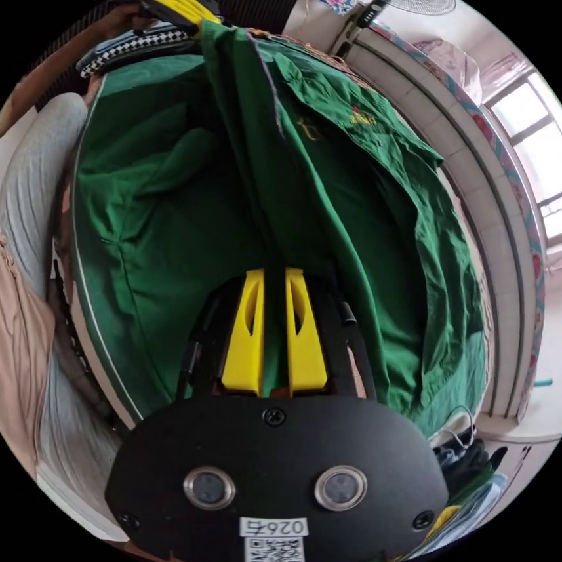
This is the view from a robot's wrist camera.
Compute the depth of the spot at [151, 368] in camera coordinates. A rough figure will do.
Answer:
7 inches
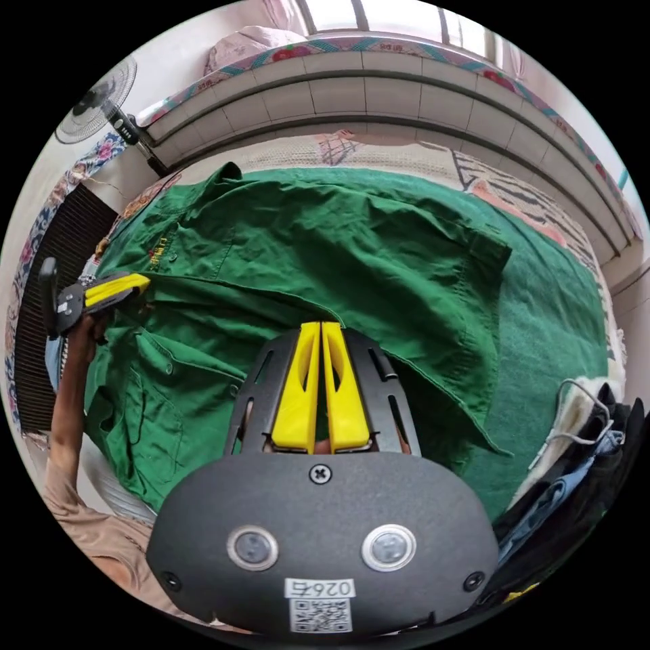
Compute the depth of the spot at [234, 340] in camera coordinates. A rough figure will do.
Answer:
10 inches
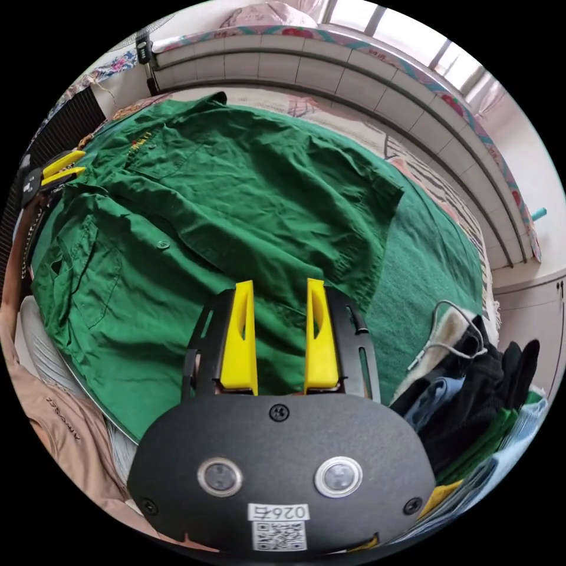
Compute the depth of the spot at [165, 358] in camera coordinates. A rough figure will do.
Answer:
8 inches
